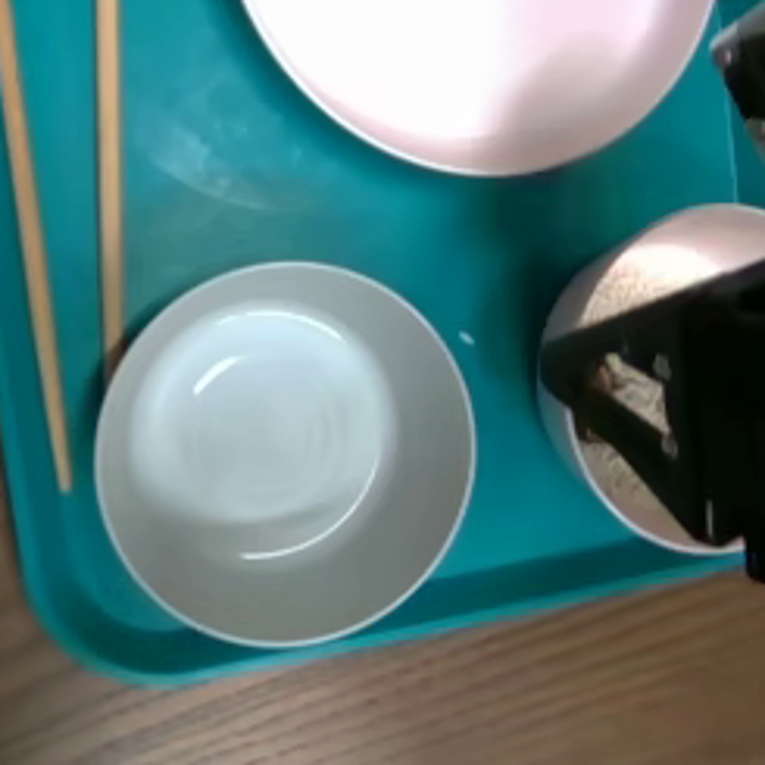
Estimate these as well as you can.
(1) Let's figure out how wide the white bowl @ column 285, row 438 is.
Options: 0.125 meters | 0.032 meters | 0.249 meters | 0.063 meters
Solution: 0.125 meters
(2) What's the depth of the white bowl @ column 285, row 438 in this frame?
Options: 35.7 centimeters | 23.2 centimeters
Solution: 35.7 centimeters
